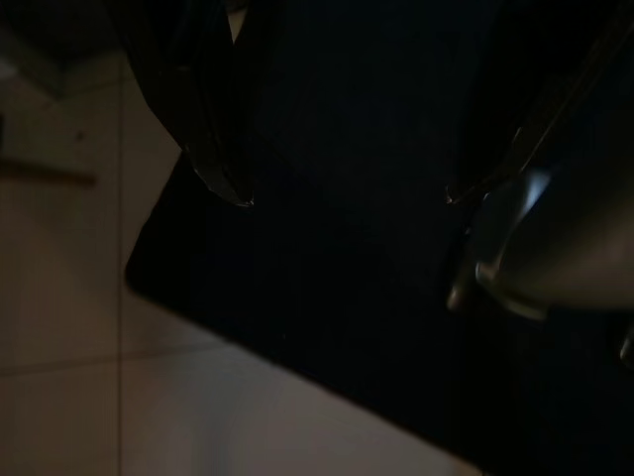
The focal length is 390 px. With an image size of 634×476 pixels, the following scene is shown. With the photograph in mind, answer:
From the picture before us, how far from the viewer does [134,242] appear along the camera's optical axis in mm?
841

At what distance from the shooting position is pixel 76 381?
84.9 centimetres

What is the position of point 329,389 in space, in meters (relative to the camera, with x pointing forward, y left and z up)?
(0.697, -0.022, -0.256)

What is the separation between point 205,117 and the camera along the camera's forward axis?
7.4 centimetres

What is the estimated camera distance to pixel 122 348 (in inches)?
32.85

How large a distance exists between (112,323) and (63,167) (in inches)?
15.24

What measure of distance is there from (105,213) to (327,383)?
0.601 meters

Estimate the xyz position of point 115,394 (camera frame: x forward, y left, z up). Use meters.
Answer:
(0.827, 0.427, -0.316)

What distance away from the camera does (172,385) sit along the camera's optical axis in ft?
2.628

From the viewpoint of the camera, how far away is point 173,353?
80.9cm

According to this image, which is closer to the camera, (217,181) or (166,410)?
(217,181)

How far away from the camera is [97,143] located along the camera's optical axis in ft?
2.933

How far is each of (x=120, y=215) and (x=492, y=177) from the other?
89.6cm

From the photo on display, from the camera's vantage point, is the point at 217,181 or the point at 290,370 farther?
the point at 290,370

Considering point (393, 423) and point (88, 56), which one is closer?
point (393, 423)

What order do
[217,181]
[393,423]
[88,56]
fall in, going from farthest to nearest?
[88,56], [393,423], [217,181]

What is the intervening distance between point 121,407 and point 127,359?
0.098m

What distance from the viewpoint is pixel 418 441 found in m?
0.649

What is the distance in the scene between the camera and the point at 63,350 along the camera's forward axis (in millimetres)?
865

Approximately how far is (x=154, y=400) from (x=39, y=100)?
771 mm

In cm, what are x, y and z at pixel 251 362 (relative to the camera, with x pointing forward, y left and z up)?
(74.6, 12.5, -22.3)

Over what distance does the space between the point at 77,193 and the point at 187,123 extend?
0.967m

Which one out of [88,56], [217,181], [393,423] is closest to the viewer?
[217,181]
